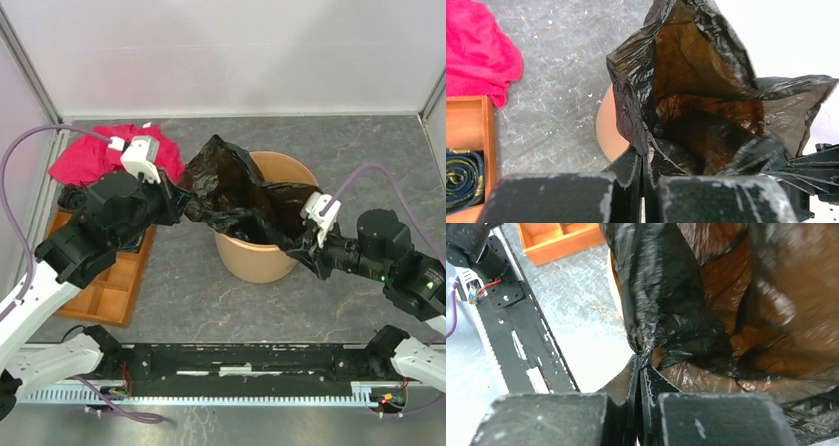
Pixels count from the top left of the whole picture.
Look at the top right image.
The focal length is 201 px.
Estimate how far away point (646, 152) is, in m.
0.103
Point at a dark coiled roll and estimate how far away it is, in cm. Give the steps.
Position in the image: (462, 179)
Endpoints: (465, 149), (465, 208)
Size in the image = 208 - 149 = 59 px
Physical size ~ 8.0 cm
Distance from the camera = focal length * physical size / size in the image = 201 * 8.0 / 59 = 27.3 cm
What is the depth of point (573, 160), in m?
0.405
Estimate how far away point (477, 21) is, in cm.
37.4
